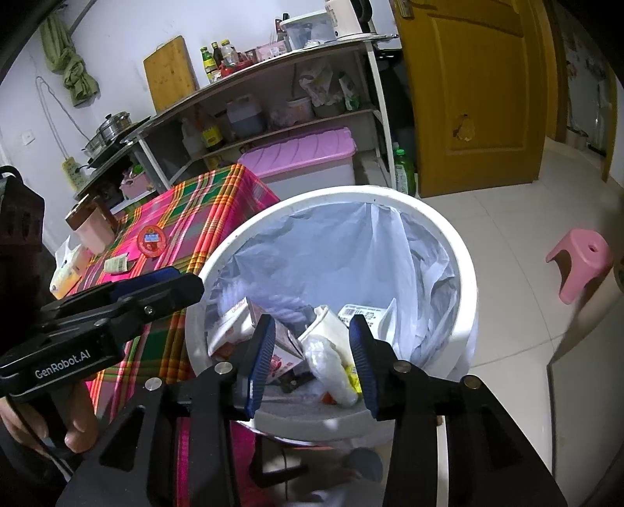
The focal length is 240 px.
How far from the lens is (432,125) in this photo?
739mm

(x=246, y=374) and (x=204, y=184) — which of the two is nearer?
(x=246, y=374)

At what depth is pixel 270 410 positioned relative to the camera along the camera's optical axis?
0.424 feet

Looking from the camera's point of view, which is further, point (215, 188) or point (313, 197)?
point (215, 188)

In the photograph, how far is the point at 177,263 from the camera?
26.8 cm

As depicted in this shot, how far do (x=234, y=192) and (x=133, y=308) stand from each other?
0.317 metres

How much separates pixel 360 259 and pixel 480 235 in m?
0.799

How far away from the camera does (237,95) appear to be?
981 millimetres

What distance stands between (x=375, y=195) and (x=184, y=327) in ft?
0.760

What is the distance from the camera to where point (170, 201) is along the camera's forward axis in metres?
0.436

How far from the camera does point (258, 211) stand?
17.34 inches

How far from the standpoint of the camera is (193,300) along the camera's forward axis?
0.130m

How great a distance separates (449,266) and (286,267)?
0.191 metres

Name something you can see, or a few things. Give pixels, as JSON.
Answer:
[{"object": "clear plastic wad", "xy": [332, 367]}, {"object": "foam net", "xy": [281, 302]}]

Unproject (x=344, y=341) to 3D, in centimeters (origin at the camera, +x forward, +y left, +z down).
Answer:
(22.9, -3.4, 7.9)

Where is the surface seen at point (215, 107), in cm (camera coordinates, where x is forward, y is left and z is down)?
(100.8, 49.9, -81.8)

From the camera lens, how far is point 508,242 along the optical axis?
710mm

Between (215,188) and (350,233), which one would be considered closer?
(350,233)
